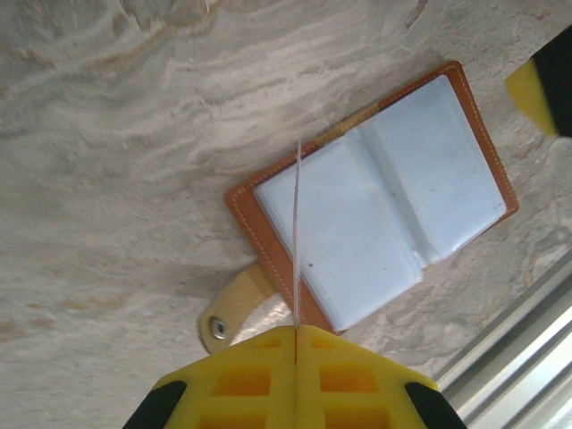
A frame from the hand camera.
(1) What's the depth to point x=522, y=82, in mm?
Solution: 148 millimeters
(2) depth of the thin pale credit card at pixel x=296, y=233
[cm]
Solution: 18.5 centimeters
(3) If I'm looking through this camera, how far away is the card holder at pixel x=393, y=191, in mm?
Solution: 197 millimeters
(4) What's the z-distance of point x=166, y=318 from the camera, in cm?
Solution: 18.4 centimeters
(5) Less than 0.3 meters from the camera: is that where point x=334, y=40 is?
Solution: yes
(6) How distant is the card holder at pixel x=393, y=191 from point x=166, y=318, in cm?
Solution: 14.1 centimeters
